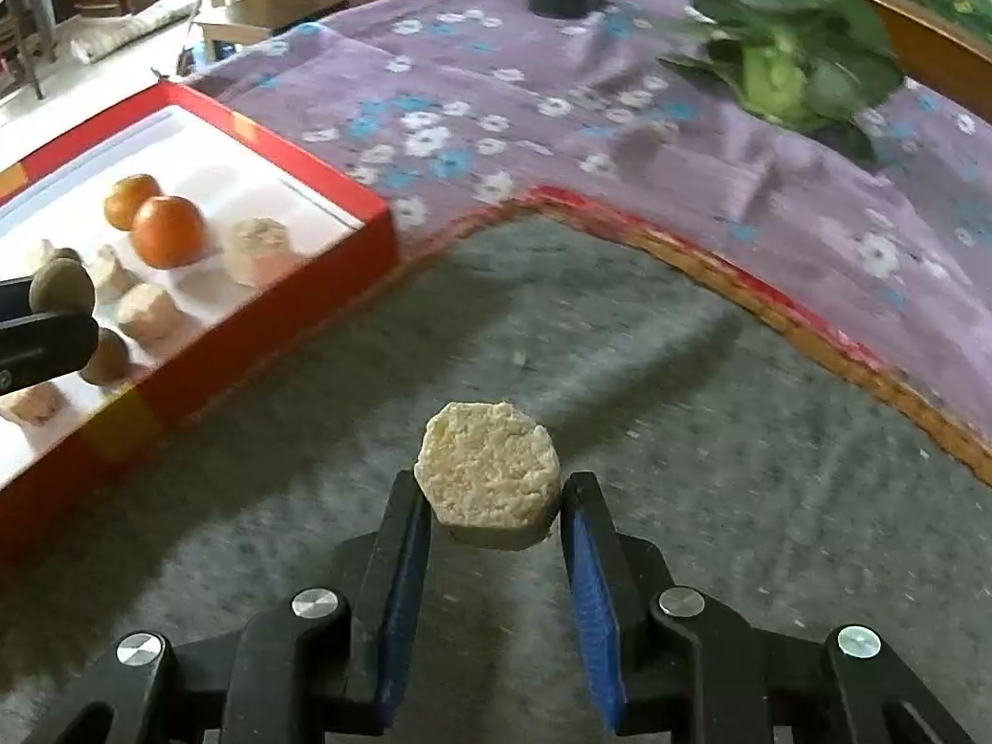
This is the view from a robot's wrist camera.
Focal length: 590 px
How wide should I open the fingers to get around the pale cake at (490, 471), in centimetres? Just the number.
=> 2.8
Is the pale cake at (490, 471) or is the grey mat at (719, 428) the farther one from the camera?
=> grey mat
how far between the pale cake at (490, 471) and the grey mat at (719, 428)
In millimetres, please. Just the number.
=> 129
